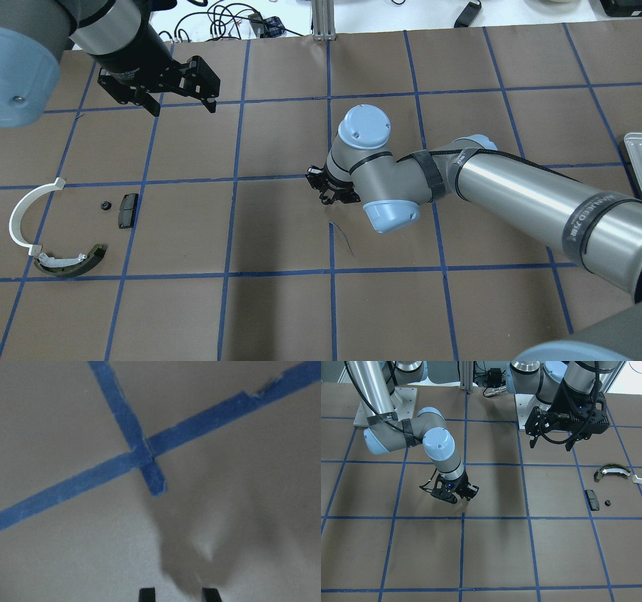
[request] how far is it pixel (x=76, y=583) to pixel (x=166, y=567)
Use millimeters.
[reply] 53
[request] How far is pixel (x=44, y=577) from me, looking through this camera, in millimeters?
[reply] 189
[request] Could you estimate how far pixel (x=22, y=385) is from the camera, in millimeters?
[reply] 168
